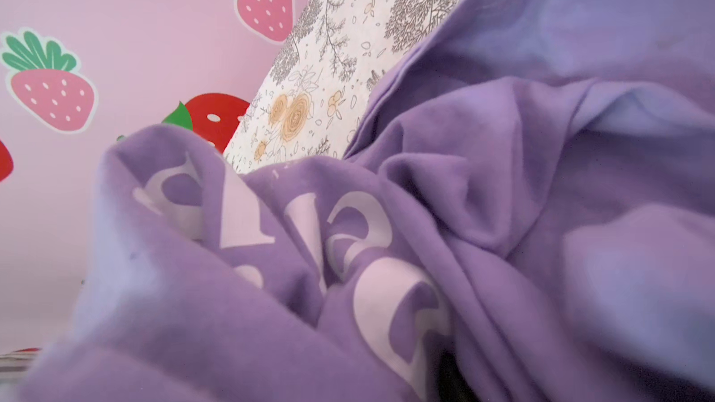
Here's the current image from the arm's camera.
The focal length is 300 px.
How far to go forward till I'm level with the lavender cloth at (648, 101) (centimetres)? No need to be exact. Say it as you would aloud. One centimetre
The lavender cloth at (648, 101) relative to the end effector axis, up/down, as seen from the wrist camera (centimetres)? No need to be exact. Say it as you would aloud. Eight centimetres up
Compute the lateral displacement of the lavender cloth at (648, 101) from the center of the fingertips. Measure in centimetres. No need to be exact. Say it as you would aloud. Seven centimetres right
